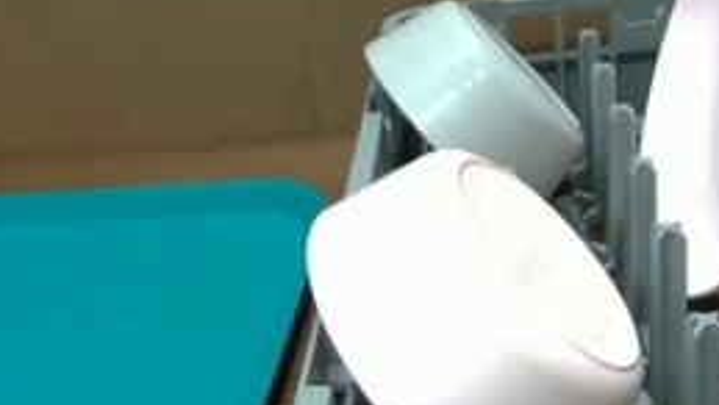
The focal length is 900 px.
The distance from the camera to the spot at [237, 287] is 48.4 centimeters.
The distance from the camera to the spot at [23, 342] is 46.6 centimeters.
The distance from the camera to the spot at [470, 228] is 25.5 centimeters.
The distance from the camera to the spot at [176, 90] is 65.9 centimeters.
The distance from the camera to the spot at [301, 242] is 51.6 centimeters.
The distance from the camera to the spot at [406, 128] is 42.2 centimeters.
